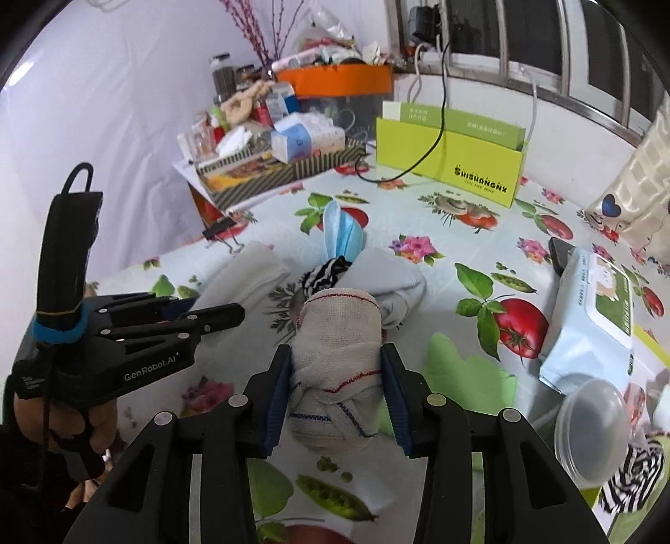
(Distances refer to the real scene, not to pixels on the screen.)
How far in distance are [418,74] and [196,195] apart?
0.909 m

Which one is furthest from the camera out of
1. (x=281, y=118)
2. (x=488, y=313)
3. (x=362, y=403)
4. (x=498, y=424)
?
(x=281, y=118)

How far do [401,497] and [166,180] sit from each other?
1.155 m

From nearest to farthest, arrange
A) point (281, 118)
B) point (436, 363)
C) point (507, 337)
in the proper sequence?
1. point (436, 363)
2. point (507, 337)
3. point (281, 118)

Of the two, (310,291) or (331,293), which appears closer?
(331,293)

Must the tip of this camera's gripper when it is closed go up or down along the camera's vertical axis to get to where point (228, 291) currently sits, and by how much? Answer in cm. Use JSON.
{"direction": "up", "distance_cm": 3.1}

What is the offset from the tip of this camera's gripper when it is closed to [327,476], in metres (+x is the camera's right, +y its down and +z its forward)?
(-0.005, 0.085, 0.001)

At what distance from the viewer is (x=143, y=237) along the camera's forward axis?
0.868m

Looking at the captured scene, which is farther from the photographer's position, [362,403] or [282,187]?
[282,187]

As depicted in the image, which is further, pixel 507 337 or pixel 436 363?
pixel 507 337

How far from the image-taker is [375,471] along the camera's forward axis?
5.12 inches

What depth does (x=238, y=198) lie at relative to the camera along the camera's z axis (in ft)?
1.302

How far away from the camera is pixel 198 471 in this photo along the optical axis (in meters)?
0.129

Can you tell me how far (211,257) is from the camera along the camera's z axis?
0.300 meters

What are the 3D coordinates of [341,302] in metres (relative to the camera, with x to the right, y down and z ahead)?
(0.004, 0.008, 0.123)

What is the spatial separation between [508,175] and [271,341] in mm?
392

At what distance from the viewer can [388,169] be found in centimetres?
43.9

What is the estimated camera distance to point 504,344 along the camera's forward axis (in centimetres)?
17.9

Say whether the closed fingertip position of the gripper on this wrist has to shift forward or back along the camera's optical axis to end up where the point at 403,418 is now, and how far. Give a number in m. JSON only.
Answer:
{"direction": "back", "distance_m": 0.054}

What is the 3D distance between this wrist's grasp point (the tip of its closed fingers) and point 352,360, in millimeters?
25

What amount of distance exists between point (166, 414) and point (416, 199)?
0.375m

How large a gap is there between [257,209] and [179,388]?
28.0 cm

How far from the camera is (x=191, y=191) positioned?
0.910 metres

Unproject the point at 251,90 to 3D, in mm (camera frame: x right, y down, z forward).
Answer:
(-241, -569, 569)

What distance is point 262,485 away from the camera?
0.413ft

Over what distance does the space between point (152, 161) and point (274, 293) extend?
966 mm

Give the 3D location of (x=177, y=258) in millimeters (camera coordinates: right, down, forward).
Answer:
(-214, -35, 306)
